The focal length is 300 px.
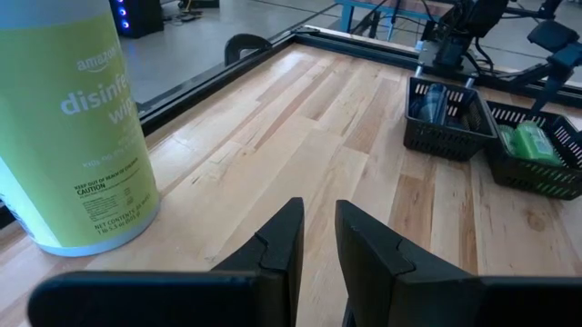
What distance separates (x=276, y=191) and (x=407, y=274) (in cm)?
27.8

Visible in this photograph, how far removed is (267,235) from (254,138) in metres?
0.340

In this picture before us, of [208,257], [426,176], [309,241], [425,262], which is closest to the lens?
[425,262]

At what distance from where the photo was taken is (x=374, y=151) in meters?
0.408

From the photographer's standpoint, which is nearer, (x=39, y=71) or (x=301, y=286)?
(x=39, y=71)

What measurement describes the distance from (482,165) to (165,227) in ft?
1.339

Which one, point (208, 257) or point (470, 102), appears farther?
point (470, 102)

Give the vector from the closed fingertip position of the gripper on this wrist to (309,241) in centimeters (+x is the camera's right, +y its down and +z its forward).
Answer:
(0.6, 5.3, 17.2)

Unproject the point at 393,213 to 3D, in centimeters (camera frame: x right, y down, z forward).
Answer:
(10.9, 5.2, 31.9)

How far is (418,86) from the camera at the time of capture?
492 mm

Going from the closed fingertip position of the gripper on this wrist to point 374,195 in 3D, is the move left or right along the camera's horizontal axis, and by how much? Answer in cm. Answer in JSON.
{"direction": "right", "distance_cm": 8.4}

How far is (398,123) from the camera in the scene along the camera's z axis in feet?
1.555

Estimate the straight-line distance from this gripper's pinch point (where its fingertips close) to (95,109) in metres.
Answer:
0.165

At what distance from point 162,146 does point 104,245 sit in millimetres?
160

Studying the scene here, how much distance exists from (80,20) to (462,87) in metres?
0.504

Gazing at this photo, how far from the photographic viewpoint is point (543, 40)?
354 millimetres

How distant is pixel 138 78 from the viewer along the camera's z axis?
2469mm

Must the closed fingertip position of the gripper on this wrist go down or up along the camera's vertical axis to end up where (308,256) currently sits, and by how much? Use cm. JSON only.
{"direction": "down", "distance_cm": 6.4}

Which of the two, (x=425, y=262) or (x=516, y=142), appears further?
(x=516, y=142)

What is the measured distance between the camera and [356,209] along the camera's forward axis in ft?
0.310

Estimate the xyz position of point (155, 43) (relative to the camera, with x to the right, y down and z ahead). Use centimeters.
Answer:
(-146.9, -132.0, 313.8)

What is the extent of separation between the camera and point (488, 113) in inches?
15.85

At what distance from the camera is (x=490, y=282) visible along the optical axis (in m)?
0.035

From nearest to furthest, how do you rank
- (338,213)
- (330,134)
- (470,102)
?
(338,213) → (330,134) → (470,102)

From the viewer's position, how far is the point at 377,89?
57.3cm

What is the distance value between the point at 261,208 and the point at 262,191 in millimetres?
27

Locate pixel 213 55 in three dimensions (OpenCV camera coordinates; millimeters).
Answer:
(-799, -1107, 2950)
